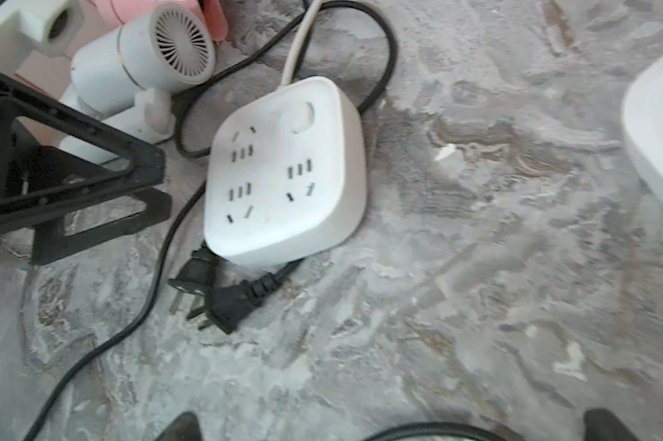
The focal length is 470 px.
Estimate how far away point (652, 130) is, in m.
0.186
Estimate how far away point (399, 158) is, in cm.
28.2
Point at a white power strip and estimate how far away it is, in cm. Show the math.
Location: (286, 201)
Opposite edges: (285, 86), (285, 261)
Span in the image = 261 - 86 = 175 px
Real span ≈ 10.2 cm
Distance from the camera = focal length · real span / span in the image = 470 · 10.2 / 175 = 27.4 cm
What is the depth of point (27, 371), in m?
0.366
